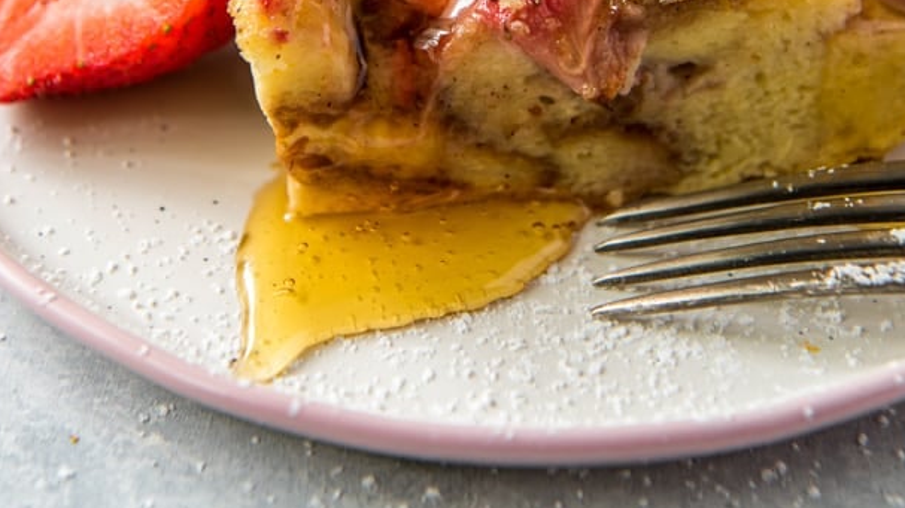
Depth estimate for the maple syrup puddle, please.
a: 0.118 m
b: 0.173 m
c: 0.252 m
c

